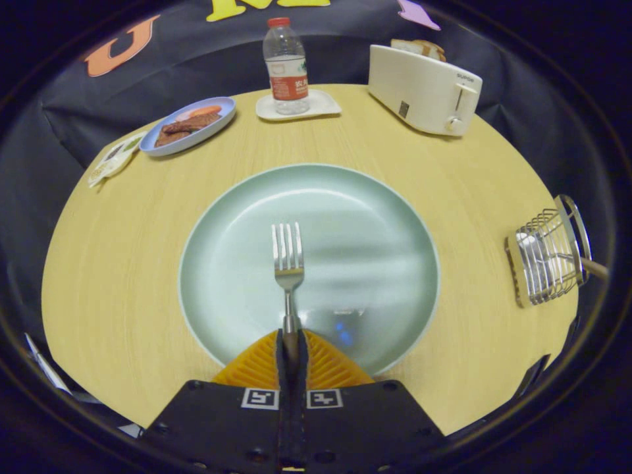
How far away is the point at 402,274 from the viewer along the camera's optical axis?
6.49 inches

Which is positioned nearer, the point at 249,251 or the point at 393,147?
the point at 249,251

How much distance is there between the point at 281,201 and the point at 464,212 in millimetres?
212

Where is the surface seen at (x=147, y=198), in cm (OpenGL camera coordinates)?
(-23.3, 6.5, -22.2)

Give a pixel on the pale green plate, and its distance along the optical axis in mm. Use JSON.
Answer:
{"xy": [382, 217], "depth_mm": 191}

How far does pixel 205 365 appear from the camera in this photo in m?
0.129

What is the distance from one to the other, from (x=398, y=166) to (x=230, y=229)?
0.216m

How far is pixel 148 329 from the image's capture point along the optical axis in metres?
0.139

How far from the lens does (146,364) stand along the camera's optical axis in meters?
0.119

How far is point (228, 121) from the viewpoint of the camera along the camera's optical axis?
0.292m

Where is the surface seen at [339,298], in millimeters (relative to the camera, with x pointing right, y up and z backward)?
(19, -55, -158)

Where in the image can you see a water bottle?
[286, 66]

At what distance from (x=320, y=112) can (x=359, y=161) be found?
0.508 ft

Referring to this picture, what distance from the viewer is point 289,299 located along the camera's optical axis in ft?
0.499

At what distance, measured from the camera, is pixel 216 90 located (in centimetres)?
42.4

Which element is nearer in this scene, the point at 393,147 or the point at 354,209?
the point at 354,209

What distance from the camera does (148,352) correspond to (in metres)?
0.126

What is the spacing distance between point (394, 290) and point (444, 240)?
0.282 ft

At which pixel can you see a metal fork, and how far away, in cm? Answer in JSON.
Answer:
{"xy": [288, 260], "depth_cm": 17.3}

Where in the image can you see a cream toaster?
(424, 89)

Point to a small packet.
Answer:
(113, 160)

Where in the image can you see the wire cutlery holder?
[546,260]

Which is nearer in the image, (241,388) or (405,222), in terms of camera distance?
(241,388)
